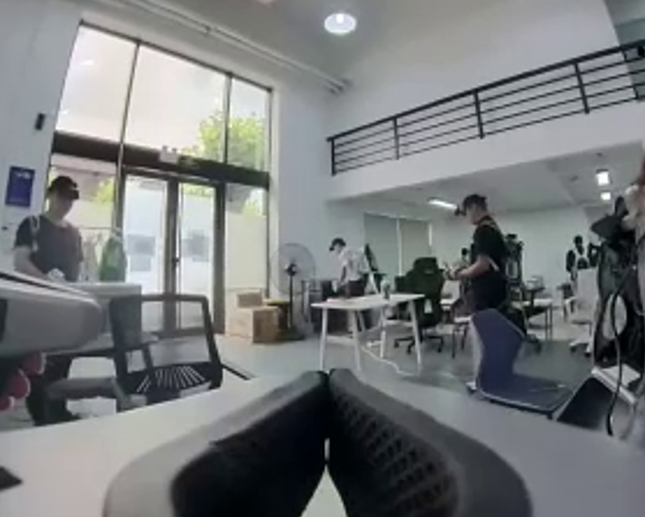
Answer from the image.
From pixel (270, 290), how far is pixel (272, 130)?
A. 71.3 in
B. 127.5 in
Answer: B.
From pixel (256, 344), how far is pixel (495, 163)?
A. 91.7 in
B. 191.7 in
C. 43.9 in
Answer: B.
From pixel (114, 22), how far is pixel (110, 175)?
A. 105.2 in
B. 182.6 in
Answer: A.
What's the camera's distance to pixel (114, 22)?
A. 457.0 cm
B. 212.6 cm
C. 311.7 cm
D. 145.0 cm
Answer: A.
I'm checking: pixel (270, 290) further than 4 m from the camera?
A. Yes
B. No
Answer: A.
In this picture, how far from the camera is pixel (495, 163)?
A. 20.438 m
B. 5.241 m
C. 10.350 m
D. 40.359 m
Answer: B.
